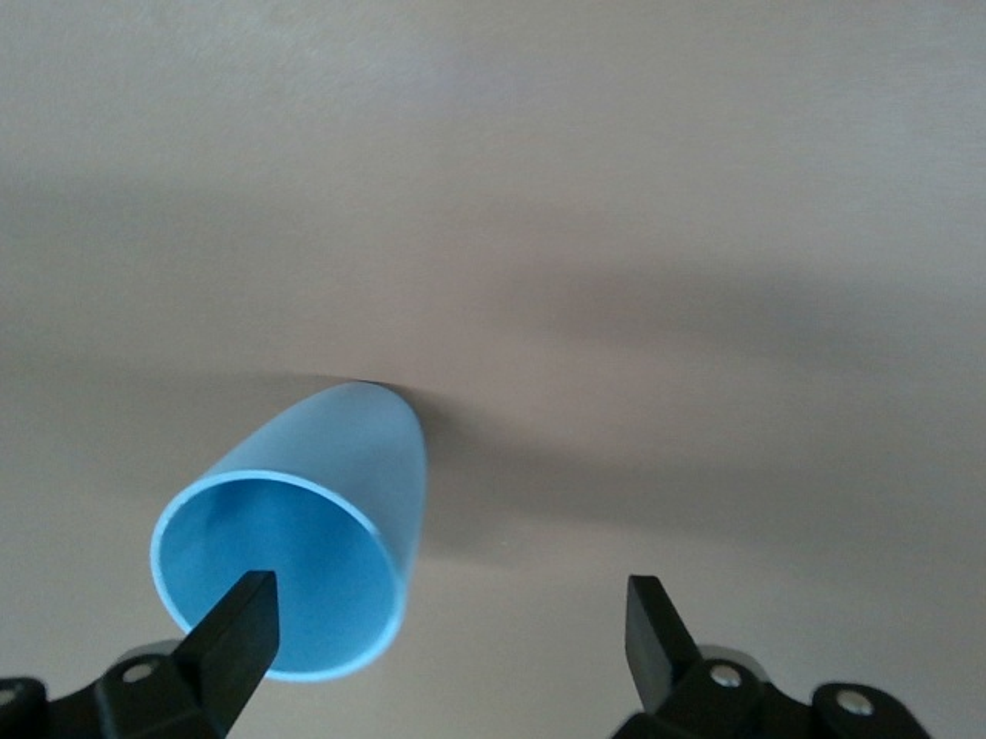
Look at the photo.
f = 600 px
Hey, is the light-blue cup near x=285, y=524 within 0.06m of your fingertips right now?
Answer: no
